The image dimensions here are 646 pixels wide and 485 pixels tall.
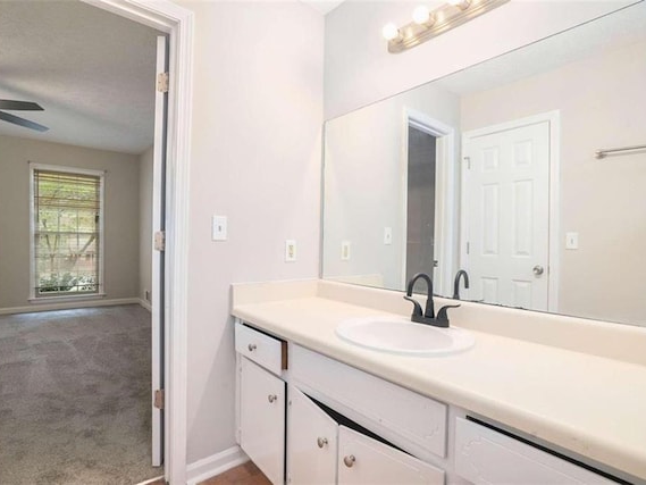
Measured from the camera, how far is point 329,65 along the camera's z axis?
1.94m

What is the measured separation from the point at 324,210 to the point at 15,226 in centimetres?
479

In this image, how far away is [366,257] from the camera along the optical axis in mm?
1867

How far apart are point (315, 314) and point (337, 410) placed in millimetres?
460

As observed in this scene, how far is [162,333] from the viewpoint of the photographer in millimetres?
1590

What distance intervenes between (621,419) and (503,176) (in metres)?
0.88

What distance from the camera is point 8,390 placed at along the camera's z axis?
93.0 inches

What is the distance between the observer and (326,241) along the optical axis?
1.98 metres

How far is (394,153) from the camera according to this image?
5.89 feet

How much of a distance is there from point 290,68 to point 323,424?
65.0 inches

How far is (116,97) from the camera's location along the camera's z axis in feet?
10.4

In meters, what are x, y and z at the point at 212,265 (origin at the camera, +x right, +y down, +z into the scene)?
(-0.50, 0.10, 1.60)

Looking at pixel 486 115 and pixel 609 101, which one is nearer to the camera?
pixel 609 101

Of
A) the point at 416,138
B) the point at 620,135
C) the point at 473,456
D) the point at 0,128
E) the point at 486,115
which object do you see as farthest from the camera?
the point at 0,128

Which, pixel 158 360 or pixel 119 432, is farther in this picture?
pixel 119 432

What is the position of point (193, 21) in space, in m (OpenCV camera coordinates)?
(-0.55, -0.94, 1.48)

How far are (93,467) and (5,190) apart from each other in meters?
4.50

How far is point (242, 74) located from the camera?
1.66 metres

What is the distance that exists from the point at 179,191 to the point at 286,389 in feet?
3.00

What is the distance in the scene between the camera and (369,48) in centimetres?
174

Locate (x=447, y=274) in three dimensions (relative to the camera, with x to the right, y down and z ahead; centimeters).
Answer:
(51, 13, 148)

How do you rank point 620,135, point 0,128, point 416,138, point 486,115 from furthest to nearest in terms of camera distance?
point 0,128 → point 416,138 → point 486,115 → point 620,135

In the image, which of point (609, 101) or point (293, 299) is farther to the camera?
point (293, 299)
